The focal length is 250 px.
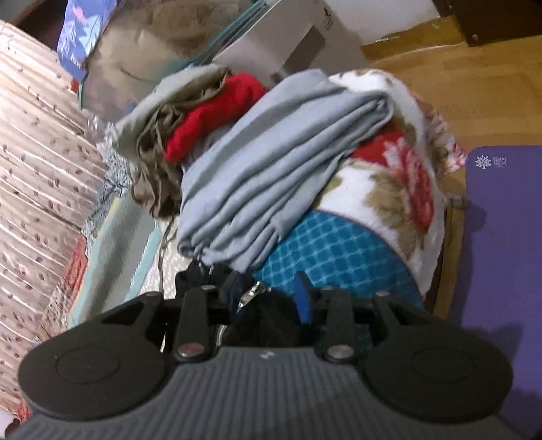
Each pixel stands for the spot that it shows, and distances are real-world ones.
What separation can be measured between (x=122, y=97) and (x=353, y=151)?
943 mm

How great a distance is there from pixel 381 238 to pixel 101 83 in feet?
3.389

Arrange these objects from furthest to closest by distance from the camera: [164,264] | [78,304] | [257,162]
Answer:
[78,304]
[164,264]
[257,162]

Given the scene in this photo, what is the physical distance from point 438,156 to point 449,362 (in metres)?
0.347

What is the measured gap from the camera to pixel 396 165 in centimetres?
20.1

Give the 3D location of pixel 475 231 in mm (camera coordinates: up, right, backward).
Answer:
(-35, 518, -470)

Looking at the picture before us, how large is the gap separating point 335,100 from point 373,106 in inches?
1.49

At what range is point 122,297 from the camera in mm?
534

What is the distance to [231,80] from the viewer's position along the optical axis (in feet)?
1.146

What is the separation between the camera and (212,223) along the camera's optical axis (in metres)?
0.224

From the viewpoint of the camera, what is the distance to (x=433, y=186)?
0.240 m

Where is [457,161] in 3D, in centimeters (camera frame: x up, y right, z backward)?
(8.5, 28.7, -29.5)

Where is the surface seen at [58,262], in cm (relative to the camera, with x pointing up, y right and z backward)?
(-25.1, -115.0, -103.4)

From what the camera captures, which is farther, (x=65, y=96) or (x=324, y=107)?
(x=65, y=96)

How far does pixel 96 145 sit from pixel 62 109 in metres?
0.325

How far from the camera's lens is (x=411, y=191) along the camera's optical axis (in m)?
0.203

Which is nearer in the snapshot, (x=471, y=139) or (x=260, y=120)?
(x=260, y=120)

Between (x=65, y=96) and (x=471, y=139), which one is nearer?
(x=471, y=139)

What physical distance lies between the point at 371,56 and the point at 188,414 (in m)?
1.506

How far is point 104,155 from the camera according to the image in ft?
3.242

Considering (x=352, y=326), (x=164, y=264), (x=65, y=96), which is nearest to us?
(x=352, y=326)

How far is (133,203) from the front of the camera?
649mm

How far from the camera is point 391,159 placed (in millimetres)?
202
